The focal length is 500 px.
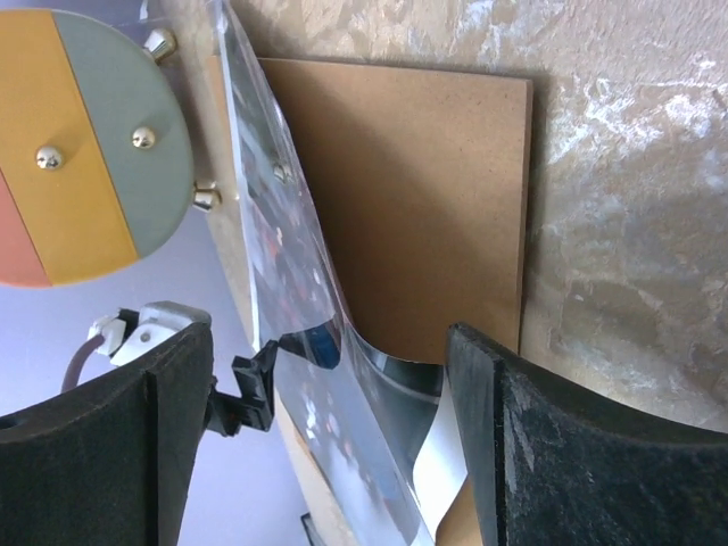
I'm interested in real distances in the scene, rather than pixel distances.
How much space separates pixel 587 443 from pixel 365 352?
21.4 centimetres

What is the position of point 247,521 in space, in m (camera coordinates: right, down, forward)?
(-0.173, 0.366, 0.709)

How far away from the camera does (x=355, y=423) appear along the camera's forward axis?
1.144 ft

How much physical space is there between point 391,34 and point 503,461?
14.1cm

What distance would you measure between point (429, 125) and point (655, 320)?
0.289 feet

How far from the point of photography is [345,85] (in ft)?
0.662

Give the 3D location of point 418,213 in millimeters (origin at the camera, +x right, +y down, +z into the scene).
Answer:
(20, -23, 190)

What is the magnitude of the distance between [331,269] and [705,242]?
193 millimetres

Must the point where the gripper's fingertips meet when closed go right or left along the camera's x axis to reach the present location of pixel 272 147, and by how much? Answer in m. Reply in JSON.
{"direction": "left", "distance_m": 0.046}

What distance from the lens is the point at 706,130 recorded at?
98mm

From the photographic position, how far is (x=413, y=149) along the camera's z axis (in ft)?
0.581

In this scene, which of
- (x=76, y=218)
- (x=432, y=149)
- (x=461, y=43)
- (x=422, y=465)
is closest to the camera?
(x=461, y=43)

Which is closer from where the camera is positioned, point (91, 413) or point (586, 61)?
point (91, 413)

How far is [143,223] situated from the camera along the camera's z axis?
0.456m

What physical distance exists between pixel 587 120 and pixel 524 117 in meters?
0.015

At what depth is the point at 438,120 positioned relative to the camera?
159mm

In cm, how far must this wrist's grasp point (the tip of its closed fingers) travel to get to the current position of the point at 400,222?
7.1

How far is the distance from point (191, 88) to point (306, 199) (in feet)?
0.841

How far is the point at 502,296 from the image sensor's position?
161 mm

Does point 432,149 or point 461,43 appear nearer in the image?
point 461,43

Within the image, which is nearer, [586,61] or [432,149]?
[586,61]

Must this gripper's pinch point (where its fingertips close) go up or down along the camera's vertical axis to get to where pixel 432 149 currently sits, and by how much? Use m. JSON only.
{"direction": "up", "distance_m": 0.059}

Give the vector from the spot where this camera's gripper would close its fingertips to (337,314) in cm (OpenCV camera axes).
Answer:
(-0.6, 0.8, 15.1)

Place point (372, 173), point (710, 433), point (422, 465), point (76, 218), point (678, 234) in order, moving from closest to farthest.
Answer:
point (710, 433)
point (678, 234)
point (372, 173)
point (422, 465)
point (76, 218)

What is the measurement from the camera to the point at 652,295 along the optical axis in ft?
0.394

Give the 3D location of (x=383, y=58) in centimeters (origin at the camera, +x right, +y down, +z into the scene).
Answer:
(0.7, -7.8, 18.1)

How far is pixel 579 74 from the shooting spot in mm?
117
